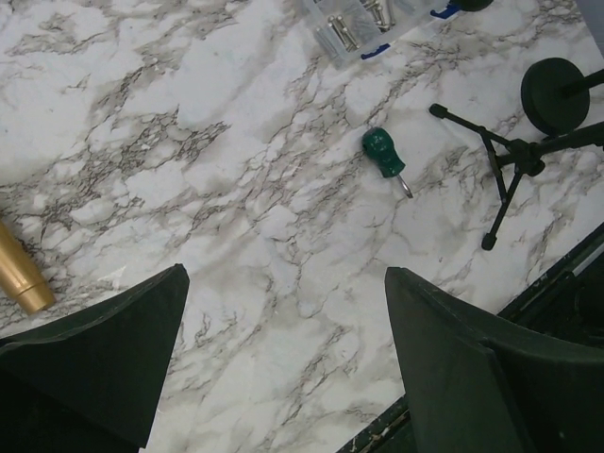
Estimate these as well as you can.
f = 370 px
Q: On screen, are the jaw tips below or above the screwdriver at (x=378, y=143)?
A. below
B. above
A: A. below
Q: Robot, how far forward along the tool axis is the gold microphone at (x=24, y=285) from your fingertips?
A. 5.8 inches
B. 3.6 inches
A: B. 3.6 inches
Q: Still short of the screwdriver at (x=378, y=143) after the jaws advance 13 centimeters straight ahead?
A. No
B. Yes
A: B. Yes
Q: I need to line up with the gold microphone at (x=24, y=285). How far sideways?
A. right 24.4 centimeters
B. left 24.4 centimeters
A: B. left 24.4 centimeters
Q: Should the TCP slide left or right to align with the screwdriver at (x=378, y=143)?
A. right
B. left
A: A. right
